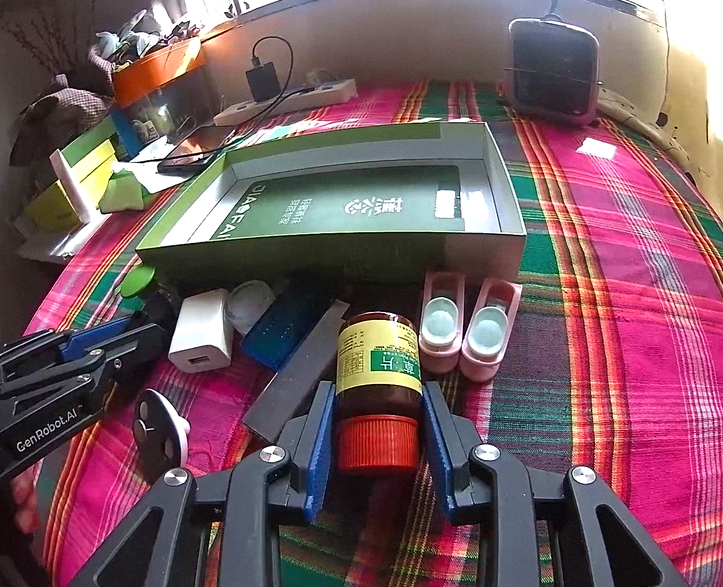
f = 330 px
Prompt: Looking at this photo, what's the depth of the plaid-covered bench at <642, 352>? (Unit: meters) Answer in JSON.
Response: {"value_m": 0.115}

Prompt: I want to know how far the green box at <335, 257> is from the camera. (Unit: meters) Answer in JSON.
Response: {"value_m": 0.163}

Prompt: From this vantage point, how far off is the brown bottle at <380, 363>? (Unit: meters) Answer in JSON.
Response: {"value_m": 0.107}

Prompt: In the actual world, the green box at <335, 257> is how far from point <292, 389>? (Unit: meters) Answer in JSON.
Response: {"value_m": 0.069}

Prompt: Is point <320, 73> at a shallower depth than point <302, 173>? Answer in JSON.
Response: {"value": false}

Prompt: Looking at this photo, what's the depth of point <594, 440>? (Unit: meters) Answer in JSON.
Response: {"value_m": 0.097}

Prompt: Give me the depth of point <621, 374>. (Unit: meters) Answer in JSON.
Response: {"value_m": 0.112}

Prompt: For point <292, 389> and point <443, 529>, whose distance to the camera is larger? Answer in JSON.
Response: {"value": "point <292, 389>"}

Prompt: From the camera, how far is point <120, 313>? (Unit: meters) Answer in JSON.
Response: {"value_m": 0.209}

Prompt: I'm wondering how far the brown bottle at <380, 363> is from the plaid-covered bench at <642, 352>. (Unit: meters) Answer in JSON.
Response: {"value_m": 0.133}

